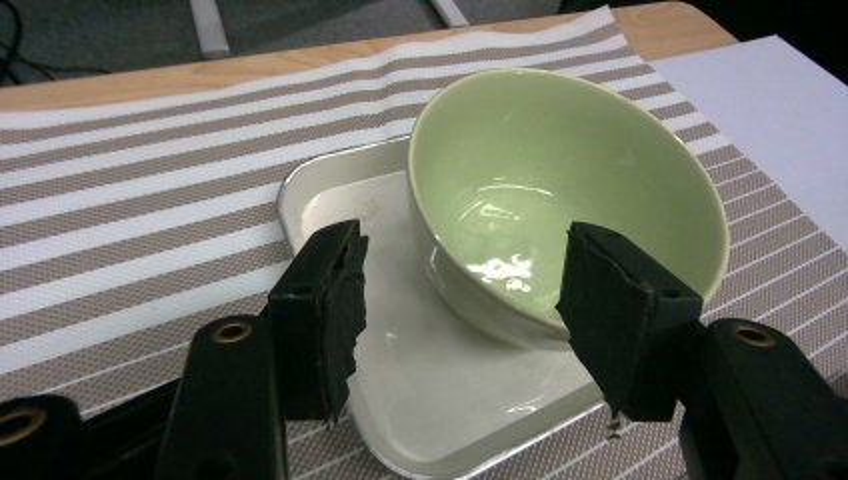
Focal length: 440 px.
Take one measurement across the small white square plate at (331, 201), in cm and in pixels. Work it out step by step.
Physical span ≈ 15.2 cm
Opposite edges: (300, 166), (509, 454)
Apparent span = √((509 − 300)² + (454 − 166)²) = 356 px
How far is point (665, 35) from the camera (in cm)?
37.5
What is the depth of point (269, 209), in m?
0.210
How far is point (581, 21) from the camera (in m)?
0.346
